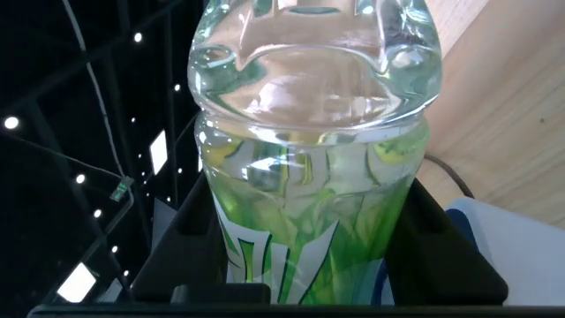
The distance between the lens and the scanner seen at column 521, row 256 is 108 mm.
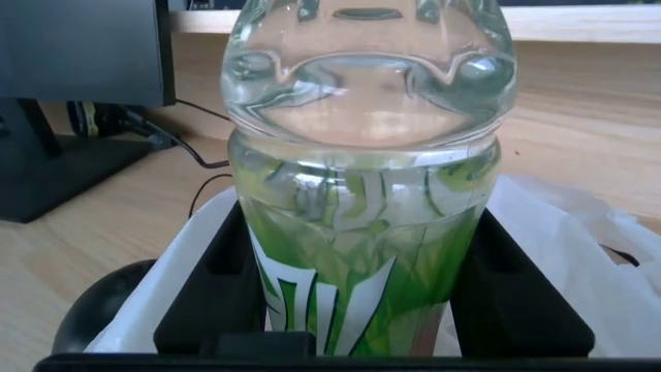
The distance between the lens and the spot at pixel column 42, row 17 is 312 mm.
